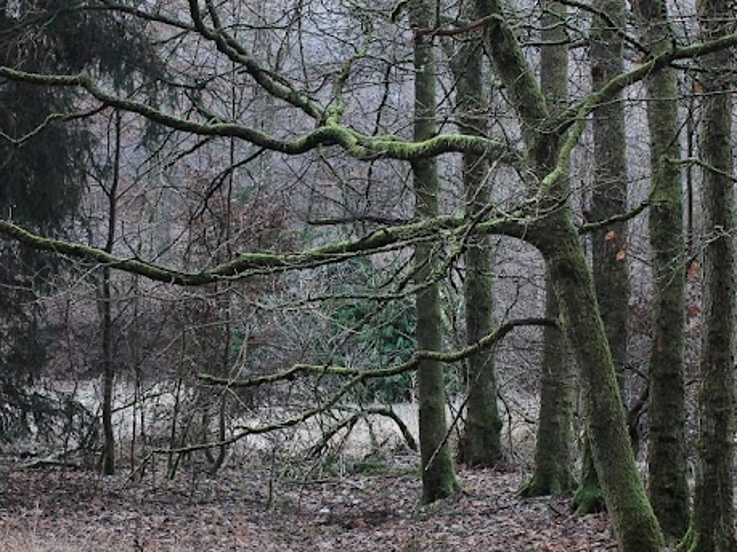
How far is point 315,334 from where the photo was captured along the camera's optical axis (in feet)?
50.3

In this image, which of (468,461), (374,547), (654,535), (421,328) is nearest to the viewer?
(654,535)

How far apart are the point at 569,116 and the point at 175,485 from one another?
389 inches

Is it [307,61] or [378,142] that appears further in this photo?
[307,61]

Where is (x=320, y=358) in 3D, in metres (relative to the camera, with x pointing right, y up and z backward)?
(-0.64, -1.10, -15.17)

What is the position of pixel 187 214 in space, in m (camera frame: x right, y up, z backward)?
(-2.55, 0.87, -16.04)

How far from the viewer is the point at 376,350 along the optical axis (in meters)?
17.7

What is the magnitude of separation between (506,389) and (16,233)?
1202 centimetres

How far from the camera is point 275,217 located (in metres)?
16.2

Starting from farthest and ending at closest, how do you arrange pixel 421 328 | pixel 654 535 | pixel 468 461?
pixel 468 461, pixel 421 328, pixel 654 535

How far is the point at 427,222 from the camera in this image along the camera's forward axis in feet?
22.7

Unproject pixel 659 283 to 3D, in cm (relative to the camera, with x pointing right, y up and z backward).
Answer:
(234, -6, -918)

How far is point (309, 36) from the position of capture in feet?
46.5

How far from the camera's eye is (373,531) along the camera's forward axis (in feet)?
42.0

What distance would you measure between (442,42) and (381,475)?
7.25 metres

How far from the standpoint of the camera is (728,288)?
8420 millimetres

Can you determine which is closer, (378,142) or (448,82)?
(378,142)

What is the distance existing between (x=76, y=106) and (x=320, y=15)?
13.1 ft

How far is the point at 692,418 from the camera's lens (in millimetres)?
14742

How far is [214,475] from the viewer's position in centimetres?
1628

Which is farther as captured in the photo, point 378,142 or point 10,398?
point 10,398

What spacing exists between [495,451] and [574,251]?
9.31 metres

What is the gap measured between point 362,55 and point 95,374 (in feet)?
25.9
